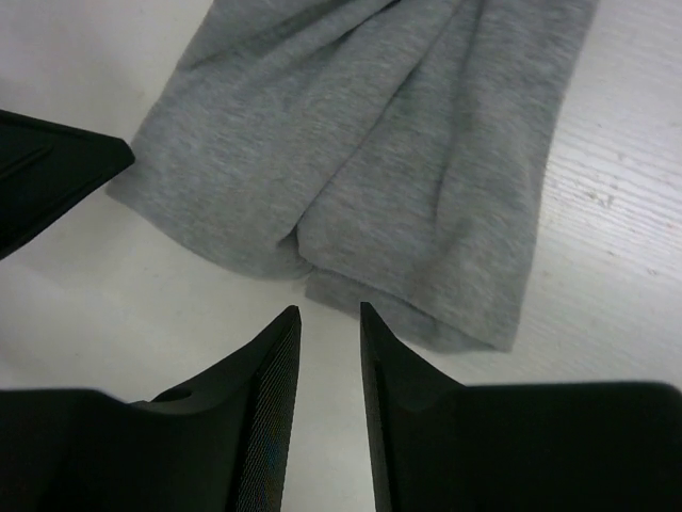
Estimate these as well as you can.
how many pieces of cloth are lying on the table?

there's one piece of cloth on the table.

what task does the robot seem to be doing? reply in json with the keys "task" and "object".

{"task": "handling or folding fabric", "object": "grey cloth"}

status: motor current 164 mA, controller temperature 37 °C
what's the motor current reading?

the motor current is 164 mA.

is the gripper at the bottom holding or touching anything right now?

no, its jaws are open and there's nothing between them.

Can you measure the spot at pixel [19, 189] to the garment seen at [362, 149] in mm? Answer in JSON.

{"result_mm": 148}

